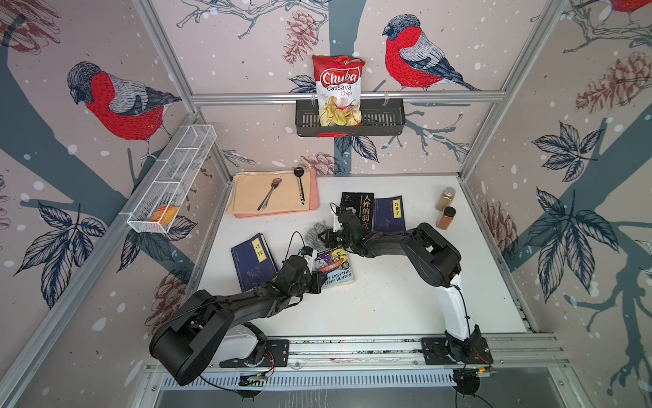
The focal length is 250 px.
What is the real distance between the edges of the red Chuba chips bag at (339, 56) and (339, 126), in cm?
22.8
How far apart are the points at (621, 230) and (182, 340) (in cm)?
98.5
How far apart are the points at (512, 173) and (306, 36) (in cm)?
89.8
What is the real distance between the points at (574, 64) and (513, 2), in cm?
25.9
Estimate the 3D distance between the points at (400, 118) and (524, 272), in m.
0.727
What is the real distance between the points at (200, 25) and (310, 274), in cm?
86.6
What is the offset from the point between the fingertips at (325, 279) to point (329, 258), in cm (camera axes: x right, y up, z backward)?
1.3, 6.0, -4.9
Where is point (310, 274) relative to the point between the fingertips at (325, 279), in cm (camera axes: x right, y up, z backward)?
-4.5, 4.5, 8.5
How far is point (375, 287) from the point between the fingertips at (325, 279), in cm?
17.9
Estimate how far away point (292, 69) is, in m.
0.899
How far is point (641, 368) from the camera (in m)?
0.562
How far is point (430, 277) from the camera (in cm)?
56.0
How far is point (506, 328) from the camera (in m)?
0.795
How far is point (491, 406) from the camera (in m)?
0.664
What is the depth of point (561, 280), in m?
0.756
